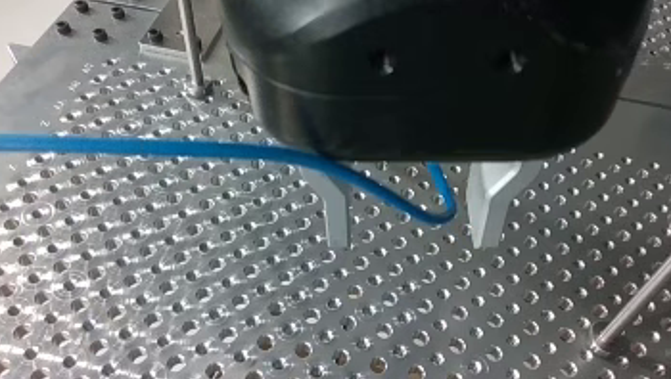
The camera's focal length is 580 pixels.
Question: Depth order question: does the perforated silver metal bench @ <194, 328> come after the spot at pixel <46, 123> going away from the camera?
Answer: No.

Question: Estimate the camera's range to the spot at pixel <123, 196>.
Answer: It's about 36.3 centimetres away.

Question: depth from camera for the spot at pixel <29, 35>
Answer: Somewhere near 49.7 centimetres.

